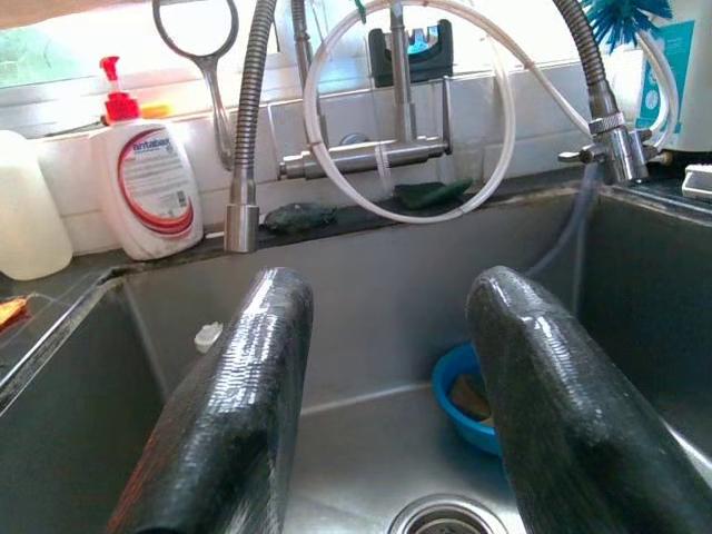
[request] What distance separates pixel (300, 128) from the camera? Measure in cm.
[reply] about 46.0 cm
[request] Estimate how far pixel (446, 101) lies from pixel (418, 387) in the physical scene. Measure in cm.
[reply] about 33.7 cm
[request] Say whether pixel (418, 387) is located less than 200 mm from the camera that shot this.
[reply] nope
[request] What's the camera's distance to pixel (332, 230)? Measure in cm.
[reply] about 46.7 cm
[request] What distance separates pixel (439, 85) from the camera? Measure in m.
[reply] about 0.485 m
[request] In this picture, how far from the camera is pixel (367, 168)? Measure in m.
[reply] about 0.458 m
